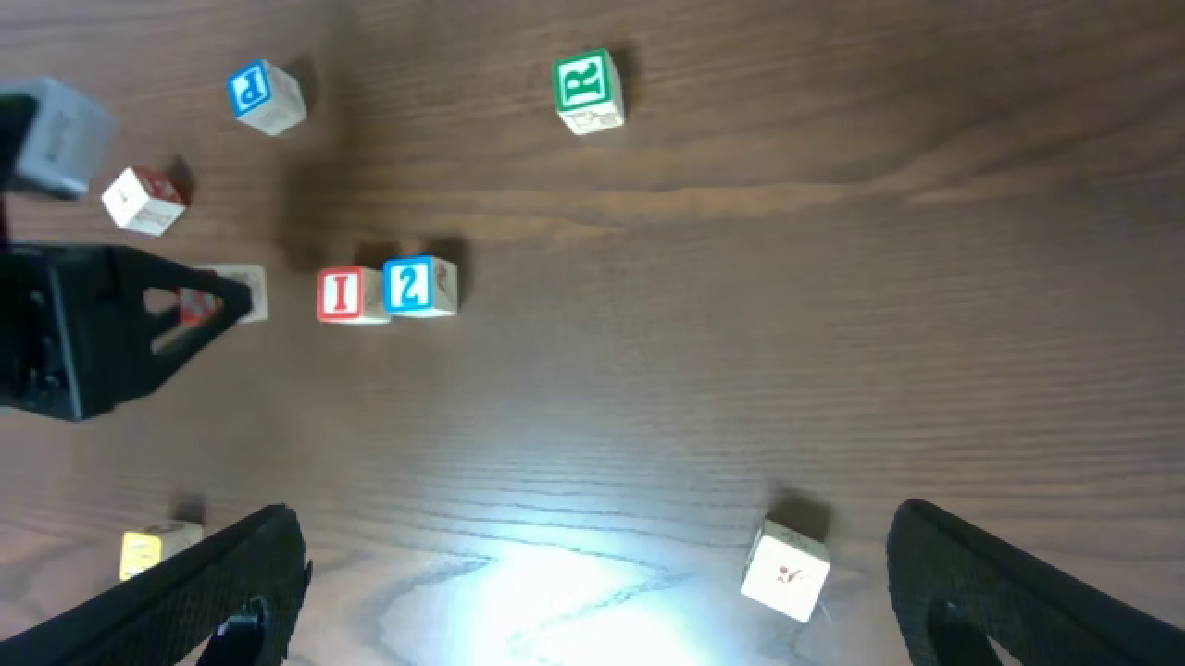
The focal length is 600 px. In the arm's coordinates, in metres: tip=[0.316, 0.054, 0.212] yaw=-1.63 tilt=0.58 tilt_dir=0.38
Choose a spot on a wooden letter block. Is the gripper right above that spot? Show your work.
Wooden letter block: pixel (787, 567)
Going straight down, the gripper lands at: (707, 438)
Error right in the picture ≈ 0.038 m
Error up in the picture ≈ -0.054 m
Picture right, in the arm's axes = (cos(yaw), sin(yaw)) = (cos(-1.63), sin(-1.63)) = (-0.059, -0.998)
Picture up, in the arm's axes = (-sin(yaw), cos(yaw)) = (0.998, -0.059)
Move = error right × picture right + error up × picture up = 0.038 × (-0.059, -0.998) + (-0.054) × (0.998, -0.059) = (-0.056, -0.035) m
Goal = tip + move = (0.316, 0.054) + (-0.056, -0.035) = (0.260, 0.019) m
Length of the move = √((-0.056)² + (-0.035)²) = 0.066 m
Lined up (within 0.02 m)? 0.066 ≥ 0.02, so no
